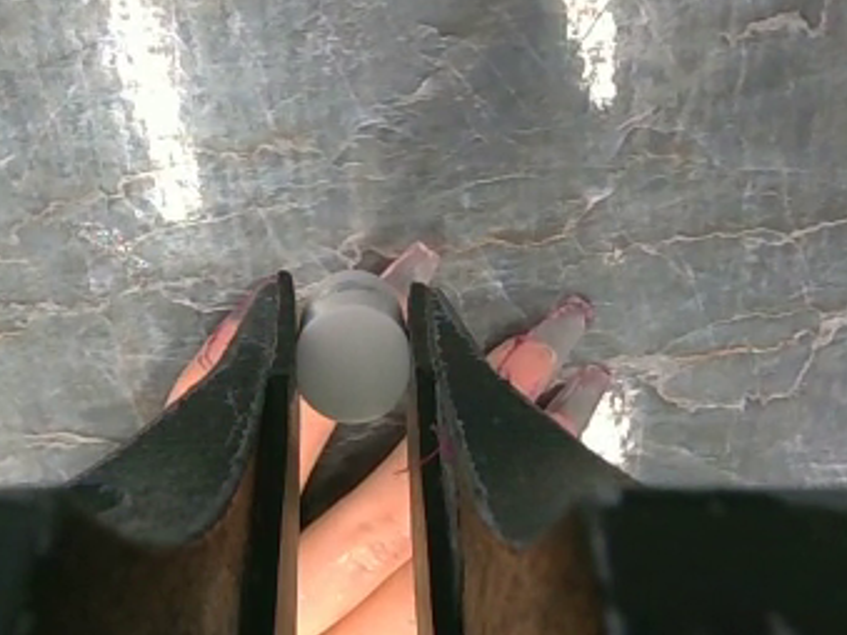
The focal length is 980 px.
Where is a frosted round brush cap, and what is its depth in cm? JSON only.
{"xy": [353, 358], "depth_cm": 13.3}
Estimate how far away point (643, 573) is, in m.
0.04
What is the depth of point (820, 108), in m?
0.17
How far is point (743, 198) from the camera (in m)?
0.18
